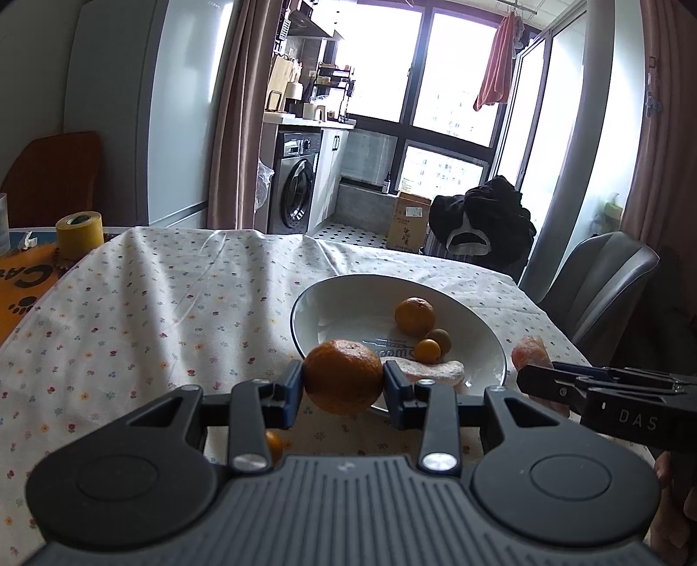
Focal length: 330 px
Question: Quick one: depth of the white plate @ (349, 300)?
Answer: Depth: 0.353 meters.

Question: i need the depth for the mandarin @ (342, 375)
Answer: Somewhere near 0.128 meters.

Question: Which is the far one, the tablecloth @ (152, 313) or the yellow tape roll @ (80, 229)?
Answer: The yellow tape roll is the more distant one.

Question: What's the camera depth reading for the brownish fruit @ (439, 339)?
Answer: Close to 0.316 meters.

Question: Quick one: depth of the spot at (343, 164)?
Answer: 2.855 meters from the camera.

Question: How far is the spot at (454, 22) from me, looking through this camera?
Answer: Looks like 1.969 meters.

Question: whether the spot at (529, 78) is farther from the viewer than the spot at (458, 183)
Answer: no

Question: I'm trying to figure out how much farther back the spot at (191, 186) is than the spot at (492, 352). Any idea?
Answer: By about 0.723 meters.

